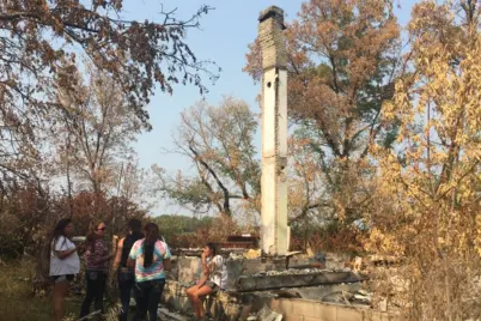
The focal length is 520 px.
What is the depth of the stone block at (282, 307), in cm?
835.2
